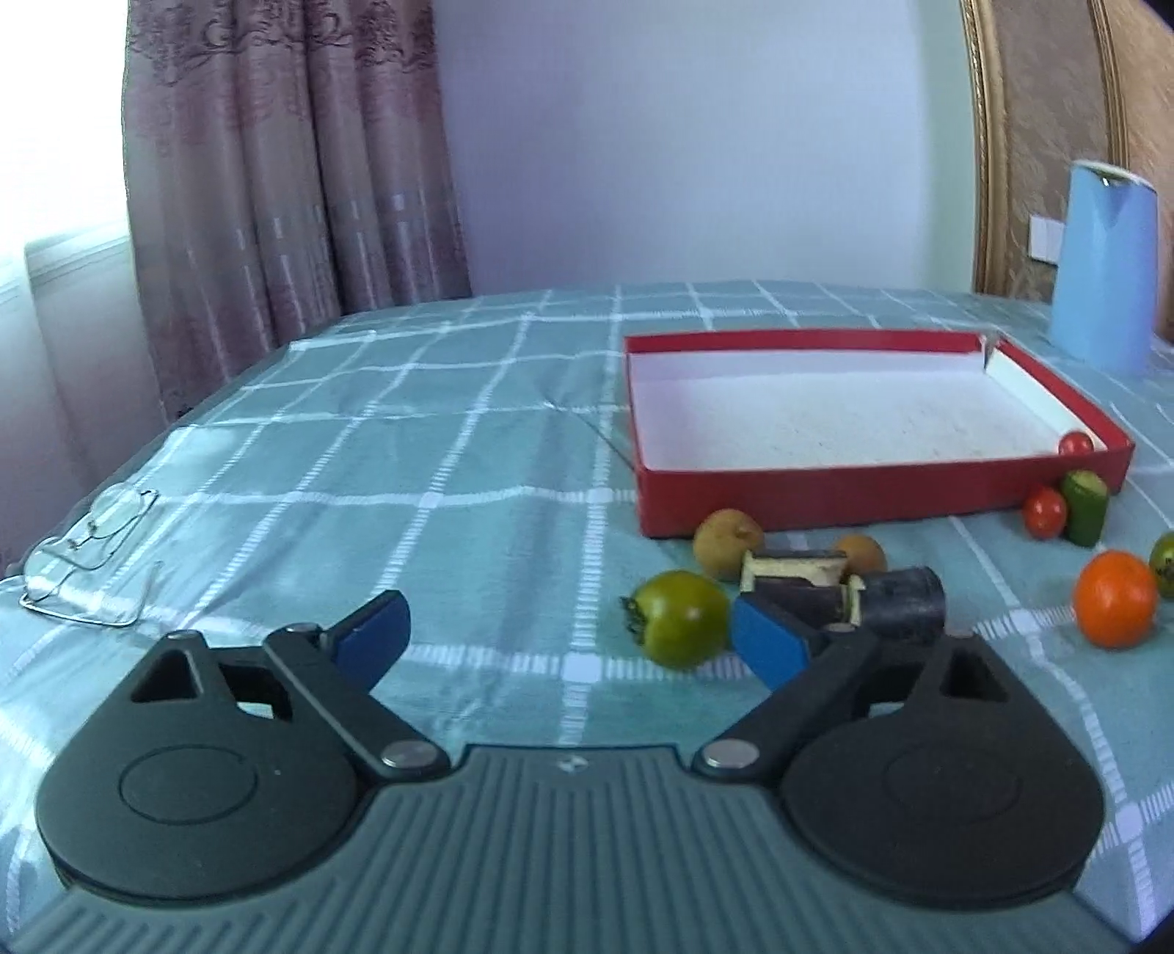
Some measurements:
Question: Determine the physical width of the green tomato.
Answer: 3.2 centimeters

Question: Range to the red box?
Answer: 21.2 centimeters

